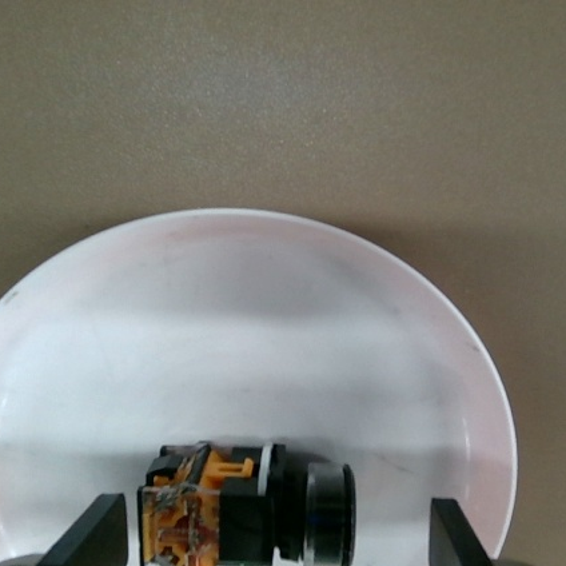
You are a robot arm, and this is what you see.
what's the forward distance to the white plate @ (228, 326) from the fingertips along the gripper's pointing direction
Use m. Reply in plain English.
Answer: The white plate lies ahead of the gripper tips, along the gripper axis, by 0.012m.
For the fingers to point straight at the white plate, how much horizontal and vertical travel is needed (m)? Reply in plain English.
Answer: The sideways and vertical offset from the gripper's axis to the white plate is 0.018m to the left and 0.058m up.
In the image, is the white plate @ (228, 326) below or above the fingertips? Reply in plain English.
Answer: In the image, the white plate @ (228, 326) is above the fingertips.
